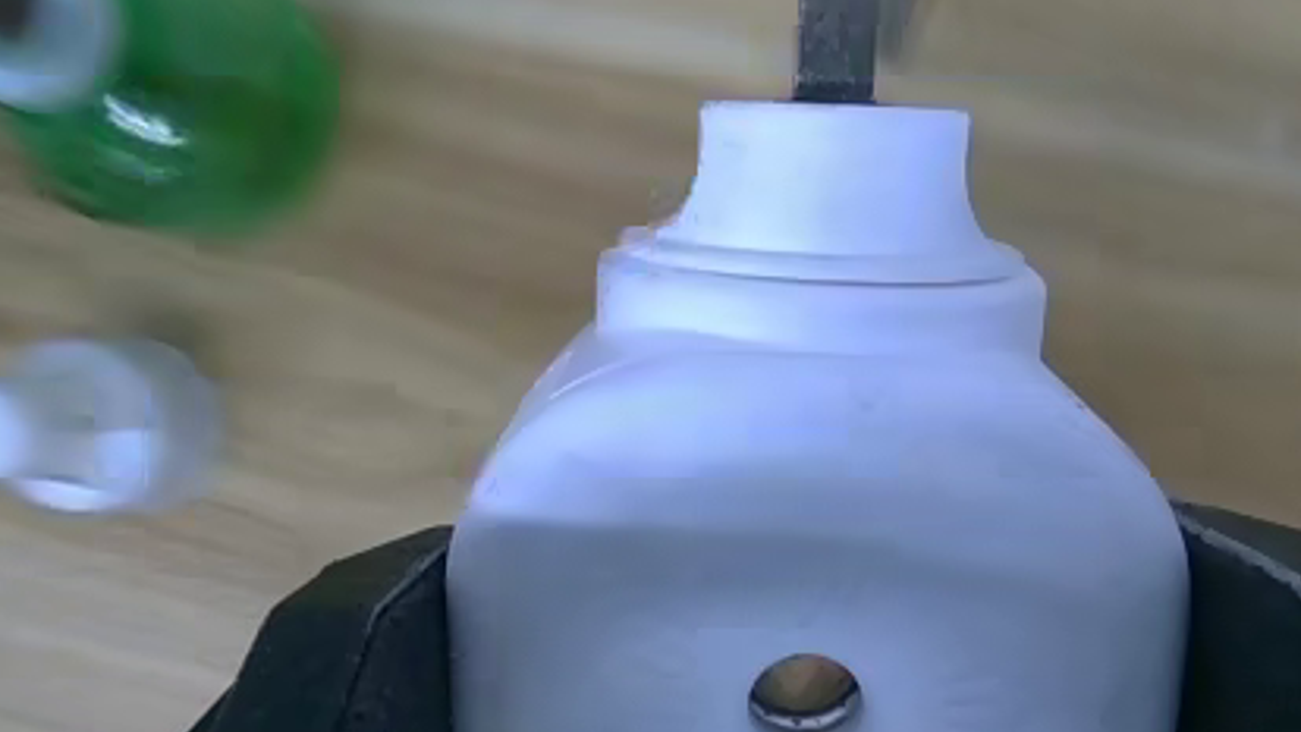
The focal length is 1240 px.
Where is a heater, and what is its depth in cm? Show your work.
Location: (821, 705)
Endpoints: (501, 443), (1148, 478)
Size in pixels = sqrt((1148 - 501)^2 + (478 - 443)^2) = 648 px
Physical size: about 4.7 cm
Depth = focal length * physical size / size in pixels = 1240 * 4.7 / 648 = 9.0 cm
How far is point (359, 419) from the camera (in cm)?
20.1
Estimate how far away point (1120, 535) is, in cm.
8.7
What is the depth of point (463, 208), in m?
0.20
